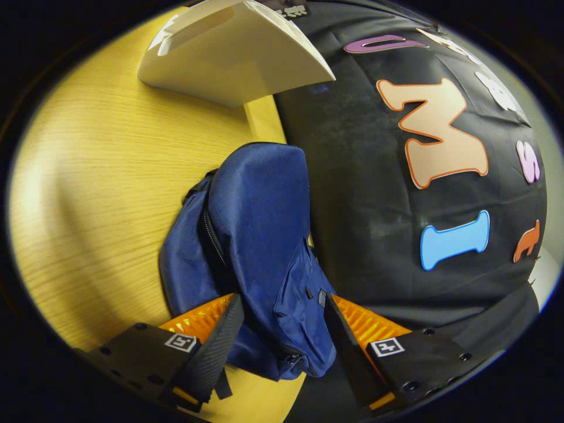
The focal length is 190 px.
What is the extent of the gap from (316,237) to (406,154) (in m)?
0.404

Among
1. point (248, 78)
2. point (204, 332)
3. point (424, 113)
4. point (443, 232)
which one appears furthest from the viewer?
point (443, 232)

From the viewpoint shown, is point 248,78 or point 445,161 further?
point 445,161

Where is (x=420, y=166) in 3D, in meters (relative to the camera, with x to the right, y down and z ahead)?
(0.374, -0.143, 0.402)

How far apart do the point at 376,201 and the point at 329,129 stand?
277 mm

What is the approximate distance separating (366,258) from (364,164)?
324mm

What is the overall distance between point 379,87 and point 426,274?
0.671 m

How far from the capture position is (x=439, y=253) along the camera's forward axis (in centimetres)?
42.4

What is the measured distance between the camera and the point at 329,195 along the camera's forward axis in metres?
0.561

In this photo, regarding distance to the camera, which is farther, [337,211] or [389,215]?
[337,211]

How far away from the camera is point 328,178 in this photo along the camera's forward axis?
55.1 centimetres

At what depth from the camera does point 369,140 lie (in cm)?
45.6

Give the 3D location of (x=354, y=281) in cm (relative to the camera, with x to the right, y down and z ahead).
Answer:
(24.4, 27.0, 57.0)

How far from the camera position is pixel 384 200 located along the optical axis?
0.478 metres

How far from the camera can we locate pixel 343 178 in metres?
0.526

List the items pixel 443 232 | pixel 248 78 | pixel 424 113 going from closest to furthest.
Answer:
pixel 248 78 → pixel 424 113 → pixel 443 232

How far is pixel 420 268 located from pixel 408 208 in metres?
0.233

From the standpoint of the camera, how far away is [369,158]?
1.546 feet

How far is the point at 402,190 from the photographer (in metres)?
0.445

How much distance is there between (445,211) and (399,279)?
283 millimetres

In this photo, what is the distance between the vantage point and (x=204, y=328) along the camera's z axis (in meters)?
0.080

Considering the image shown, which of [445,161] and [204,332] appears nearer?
[204,332]

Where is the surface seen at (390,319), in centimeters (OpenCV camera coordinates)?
(39.3, 44.8, 50.5)
